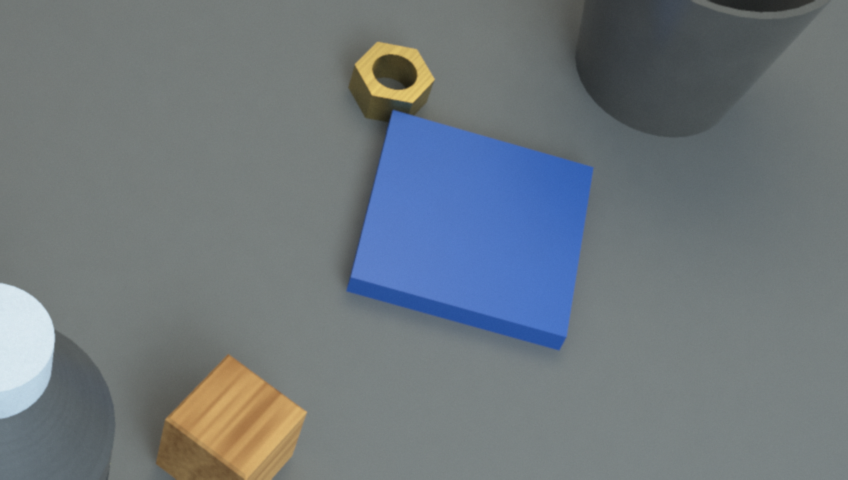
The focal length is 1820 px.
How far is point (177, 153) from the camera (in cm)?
63.4
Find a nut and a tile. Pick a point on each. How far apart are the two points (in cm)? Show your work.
Nut: at (394, 68), depth: about 67.0 cm
Tile: at (473, 231), depth: about 63.2 cm
Difference in the image plane: about 6.6 cm
Depth difference = 67.0 - 63.2 = 3.8 cm
Straight-line distance = sqrt(difference in the image plane^2 + depth difference^2) = sqrt(6.6^2 + 3.8^2) = 7.6 cm
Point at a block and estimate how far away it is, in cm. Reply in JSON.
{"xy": [230, 428], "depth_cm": 54.3}
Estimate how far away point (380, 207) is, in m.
0.629
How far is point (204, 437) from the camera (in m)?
0.539
